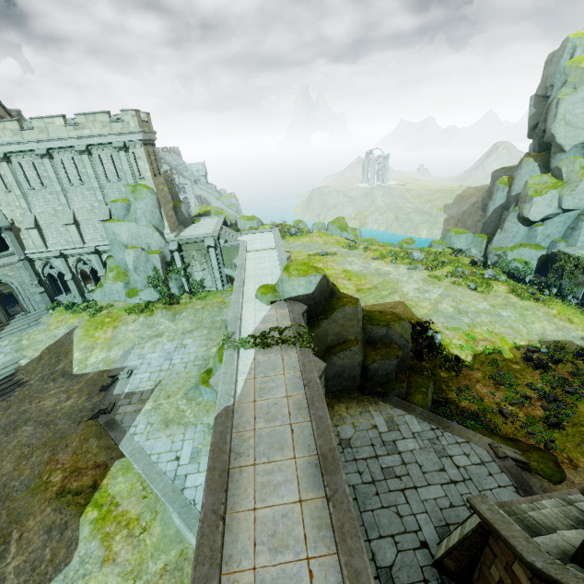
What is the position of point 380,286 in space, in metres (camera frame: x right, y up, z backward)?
(8.90, 0.60, -29.46)

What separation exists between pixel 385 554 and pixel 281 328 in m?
9.91

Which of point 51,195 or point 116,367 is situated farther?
point 51,195

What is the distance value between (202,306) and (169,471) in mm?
16543

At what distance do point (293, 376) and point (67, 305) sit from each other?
2885 centimetres

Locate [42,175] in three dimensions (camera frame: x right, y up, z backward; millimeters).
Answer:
(-21755, 10179, -25728)

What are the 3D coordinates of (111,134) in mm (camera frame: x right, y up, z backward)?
(-15071, 13230, -24653)

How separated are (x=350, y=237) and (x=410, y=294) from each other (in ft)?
64.0

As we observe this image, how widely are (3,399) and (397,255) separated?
37982 millimetres

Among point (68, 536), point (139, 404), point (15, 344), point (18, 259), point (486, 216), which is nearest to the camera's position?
point (68, 536)

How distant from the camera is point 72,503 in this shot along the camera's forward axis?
14.5 m

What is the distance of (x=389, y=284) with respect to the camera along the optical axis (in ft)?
97.3

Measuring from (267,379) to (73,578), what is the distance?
11211 millimetres

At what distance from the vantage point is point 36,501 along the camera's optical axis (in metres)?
15.0

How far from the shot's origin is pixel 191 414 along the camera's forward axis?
57.1 feet

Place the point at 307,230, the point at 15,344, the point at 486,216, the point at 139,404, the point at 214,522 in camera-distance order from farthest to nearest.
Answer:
the point at 307,230
the point at 486,216
the point at 15,344
the point at 139,404
the point at 214,522

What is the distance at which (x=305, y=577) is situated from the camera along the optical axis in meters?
6.94

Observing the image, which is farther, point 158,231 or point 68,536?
point 158,231

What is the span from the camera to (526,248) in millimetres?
30803

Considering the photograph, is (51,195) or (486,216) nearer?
(51,195)

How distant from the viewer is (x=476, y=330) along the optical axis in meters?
23.0

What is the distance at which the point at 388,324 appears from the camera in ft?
59.8

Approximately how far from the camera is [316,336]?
58.6ft
